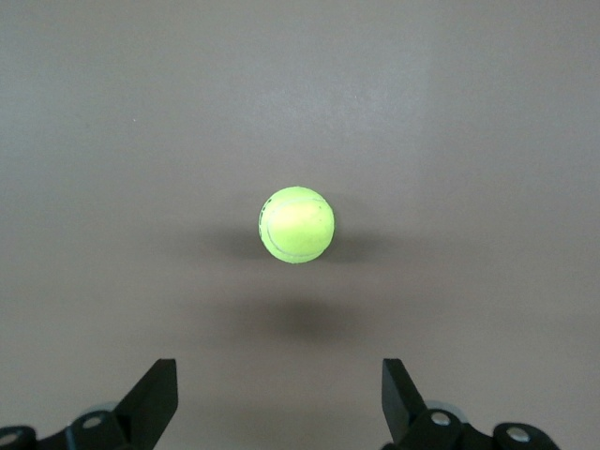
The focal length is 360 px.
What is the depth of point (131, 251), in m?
0.361
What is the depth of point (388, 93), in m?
0.326
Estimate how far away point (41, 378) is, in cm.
39.0
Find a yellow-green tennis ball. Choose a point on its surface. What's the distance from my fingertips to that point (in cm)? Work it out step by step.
Where the fingertips would meet: pixel (280, 366), depth ≈ 16.4 cm
Yellow-green tennis ball: pixel (296, 222), depth ≈ 30.1 cm
Ahead = object depth - fingertip depth = 30.1 - 16.4 = 13.7 cm
Right of the fingertips ≈ 0.5 cm
Down from the fingertips ≈ -6.8 cm
Distance = sqrt(ahead^2 + right^2 + down^2) = sqrt(13.7^2 + 0.5^2 + (-6.8)^2) = 15.3 cm
